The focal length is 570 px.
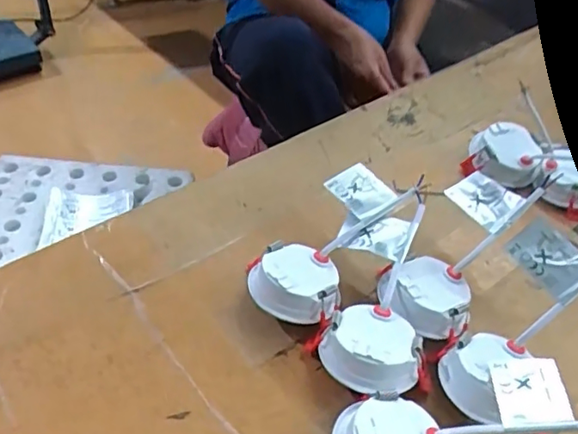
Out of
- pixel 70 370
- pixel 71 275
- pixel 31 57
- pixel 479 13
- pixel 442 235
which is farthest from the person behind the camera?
pixel 31 57

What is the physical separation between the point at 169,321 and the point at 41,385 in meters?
0.094

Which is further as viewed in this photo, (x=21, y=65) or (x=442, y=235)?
(x=21, y=65)

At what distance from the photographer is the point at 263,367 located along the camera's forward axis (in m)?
0.410

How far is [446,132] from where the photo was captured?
0.636 metres

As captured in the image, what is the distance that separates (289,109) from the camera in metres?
0.781

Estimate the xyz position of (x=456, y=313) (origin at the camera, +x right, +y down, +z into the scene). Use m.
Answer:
(0.122, 0.070, 0.417)

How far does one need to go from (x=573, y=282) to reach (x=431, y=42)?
3.905 feet

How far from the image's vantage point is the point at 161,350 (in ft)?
1.348

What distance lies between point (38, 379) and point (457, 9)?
4.371 feet

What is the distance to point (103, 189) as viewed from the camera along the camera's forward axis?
1041mm

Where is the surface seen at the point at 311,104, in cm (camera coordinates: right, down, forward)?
(3.1, -15.4, 78.4)

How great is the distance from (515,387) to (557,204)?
25.0cm

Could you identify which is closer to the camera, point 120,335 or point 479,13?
point 120,335

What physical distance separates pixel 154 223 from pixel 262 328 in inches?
5.63

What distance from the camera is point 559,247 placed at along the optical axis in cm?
41.3

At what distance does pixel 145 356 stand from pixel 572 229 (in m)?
0.400

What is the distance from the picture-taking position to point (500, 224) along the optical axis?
45.9 centimetres

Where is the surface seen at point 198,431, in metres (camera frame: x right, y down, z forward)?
(-0.059, 0.139, 0.371)

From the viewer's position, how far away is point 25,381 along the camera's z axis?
39.0 cm

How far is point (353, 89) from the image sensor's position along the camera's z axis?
0.821 meters

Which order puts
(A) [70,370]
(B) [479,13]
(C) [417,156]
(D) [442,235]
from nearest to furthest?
(A) [70,370]
(D) [442,235]
(C) [417,156]
(B) [479,13]

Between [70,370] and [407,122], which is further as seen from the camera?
[407,122]
